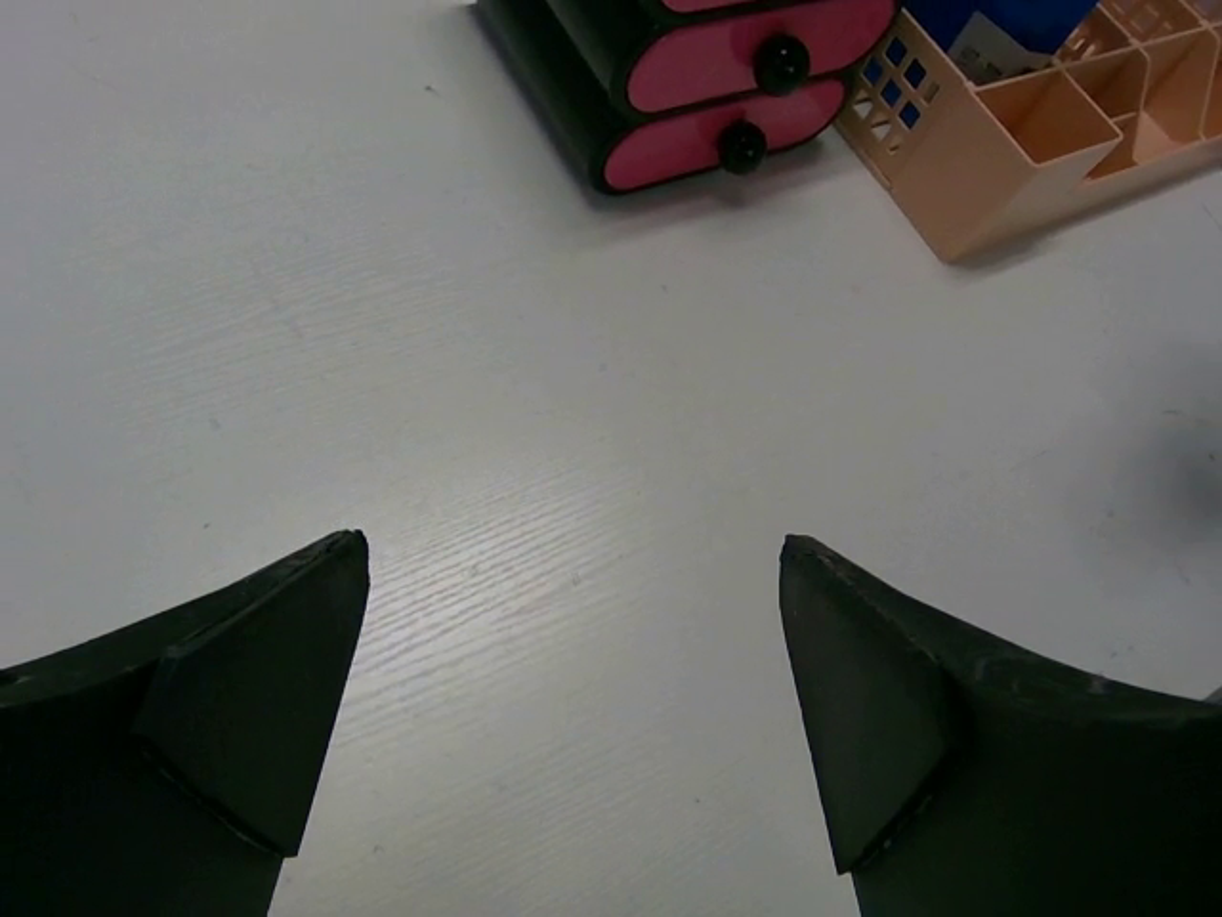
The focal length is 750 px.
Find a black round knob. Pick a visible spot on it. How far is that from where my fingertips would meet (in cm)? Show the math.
Where the fingertips would meet: pixel (569, 550), depth ≈ 14.9 cm
Black round knob: pixel (783, 58), depth ≈ 39.4 cm
Forward = object depth - fingertip depth = 39.4 - 14.9 = 24.5 cm
Right of the fingertips ≈ 10.5 cm
Down from the fingertips ≈ -23.3 cm
Straight-line distance = √(forward² + right² + down²) = √(24.5² + 10.5² + (-23.3)²) = 35.4 cm
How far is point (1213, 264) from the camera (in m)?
0.557
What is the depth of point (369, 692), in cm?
32.7
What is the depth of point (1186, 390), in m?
0.498
